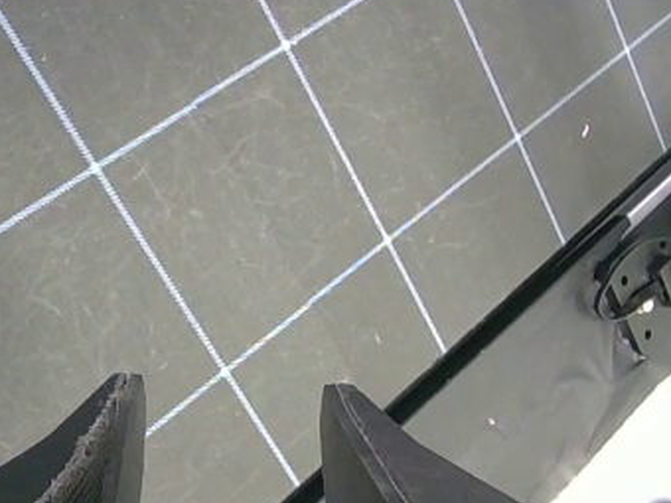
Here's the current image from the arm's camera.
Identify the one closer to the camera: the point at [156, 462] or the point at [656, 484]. point at [156, 462]
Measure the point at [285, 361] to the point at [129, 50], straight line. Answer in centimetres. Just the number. 15.8
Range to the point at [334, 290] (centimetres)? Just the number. 38.4
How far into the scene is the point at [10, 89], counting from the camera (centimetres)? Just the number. 30.0
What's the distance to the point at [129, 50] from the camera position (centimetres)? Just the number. 32.6
